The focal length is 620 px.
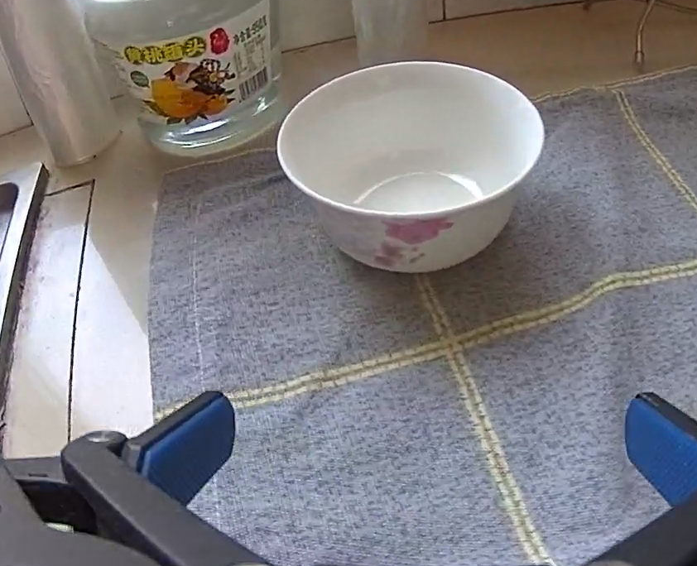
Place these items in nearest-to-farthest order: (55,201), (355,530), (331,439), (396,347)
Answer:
(355,530) → (331,439) → (396,347) → (55,201)

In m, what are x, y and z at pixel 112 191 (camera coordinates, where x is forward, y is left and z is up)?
(0.344, 0.141, 0.052)

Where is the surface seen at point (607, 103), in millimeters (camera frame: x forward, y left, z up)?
(325, -149, 105)

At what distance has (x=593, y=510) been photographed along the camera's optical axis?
18.1 cm

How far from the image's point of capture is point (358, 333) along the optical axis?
24.6cm

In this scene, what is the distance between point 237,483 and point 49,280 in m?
0.17

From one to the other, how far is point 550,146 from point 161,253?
0.682 feet

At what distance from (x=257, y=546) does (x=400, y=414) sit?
0.231 feet

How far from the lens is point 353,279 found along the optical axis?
26.9 centimetres

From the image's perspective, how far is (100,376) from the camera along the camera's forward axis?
255mm

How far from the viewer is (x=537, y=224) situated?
0.27 m

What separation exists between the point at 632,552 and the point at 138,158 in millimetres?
361

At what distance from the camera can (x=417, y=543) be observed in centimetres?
18.7

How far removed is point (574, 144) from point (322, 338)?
169 millimetres

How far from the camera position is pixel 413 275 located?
265 millimetres

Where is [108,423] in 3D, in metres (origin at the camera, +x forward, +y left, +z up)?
(0.239, 0.101, -0.058)

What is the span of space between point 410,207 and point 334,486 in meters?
0.14

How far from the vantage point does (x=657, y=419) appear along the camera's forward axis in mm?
116

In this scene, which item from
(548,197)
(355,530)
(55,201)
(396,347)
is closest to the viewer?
(355,530)

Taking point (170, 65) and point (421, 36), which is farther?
point (421, 36)

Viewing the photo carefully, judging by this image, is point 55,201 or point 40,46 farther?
point 55,201

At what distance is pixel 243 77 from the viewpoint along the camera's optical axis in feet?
1.08

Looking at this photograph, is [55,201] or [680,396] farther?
[55,201]
